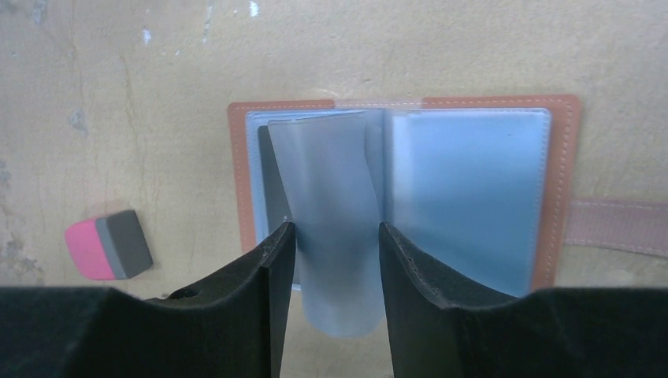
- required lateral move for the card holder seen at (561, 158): right
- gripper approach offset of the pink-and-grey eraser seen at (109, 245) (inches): 1.1
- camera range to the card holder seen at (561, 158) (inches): 5.5
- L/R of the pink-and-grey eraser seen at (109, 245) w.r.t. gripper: left
